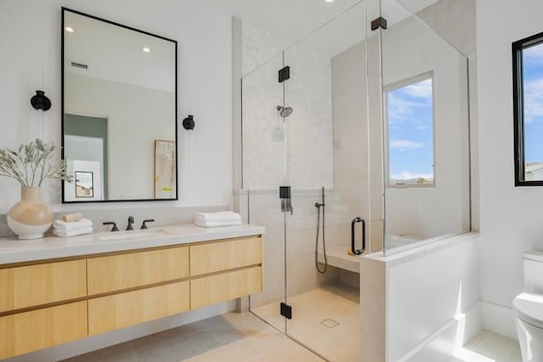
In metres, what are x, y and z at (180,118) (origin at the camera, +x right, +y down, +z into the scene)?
(-0.79, -0.54, 2.42)

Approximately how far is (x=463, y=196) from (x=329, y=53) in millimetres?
1604

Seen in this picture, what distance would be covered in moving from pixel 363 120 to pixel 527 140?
1.35m

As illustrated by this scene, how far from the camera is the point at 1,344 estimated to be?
124 centimetres

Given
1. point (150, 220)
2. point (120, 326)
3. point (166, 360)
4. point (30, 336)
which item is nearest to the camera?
point (30, 336)

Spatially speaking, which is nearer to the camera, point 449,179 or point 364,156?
point 364,156

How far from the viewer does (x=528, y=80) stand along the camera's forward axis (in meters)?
2.18

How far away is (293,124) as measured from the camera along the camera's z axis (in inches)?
95.4

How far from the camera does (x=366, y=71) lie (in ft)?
6.02

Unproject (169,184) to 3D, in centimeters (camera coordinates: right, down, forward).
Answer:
(-86, 3, 231)

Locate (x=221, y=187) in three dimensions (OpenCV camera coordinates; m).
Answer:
(-0.48, 0.06, 2.63)

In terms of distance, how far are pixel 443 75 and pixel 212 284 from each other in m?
2.37

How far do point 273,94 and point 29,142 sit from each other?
6.09ft

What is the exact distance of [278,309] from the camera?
244cm

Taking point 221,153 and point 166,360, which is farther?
point 221,153

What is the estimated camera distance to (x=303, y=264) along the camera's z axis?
2381 millimetres

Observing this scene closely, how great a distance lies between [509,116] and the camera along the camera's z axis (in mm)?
2228

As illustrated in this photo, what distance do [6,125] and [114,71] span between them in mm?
787

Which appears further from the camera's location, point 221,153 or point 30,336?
point 221,153

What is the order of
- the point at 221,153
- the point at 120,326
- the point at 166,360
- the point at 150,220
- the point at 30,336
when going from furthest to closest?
the point at 221,153 → the point at 150,220 → the point at 166,360 → the point at 120,326 → the point at 30,336

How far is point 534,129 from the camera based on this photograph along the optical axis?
215cm

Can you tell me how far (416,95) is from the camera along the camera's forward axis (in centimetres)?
200

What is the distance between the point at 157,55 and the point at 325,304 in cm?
245
